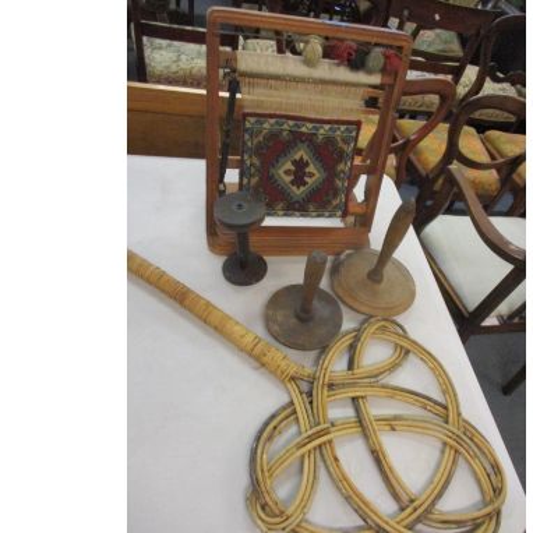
Measure the width of the dark wood spool near (240, 225) from the image.
About 6.2cm.

I need the length of the dark wood spool near (240, 225).
Approximately 13.0cm.

Quick one: depth of the dark wood spool near (240, 225)?
I'd estimate 76.1cm.

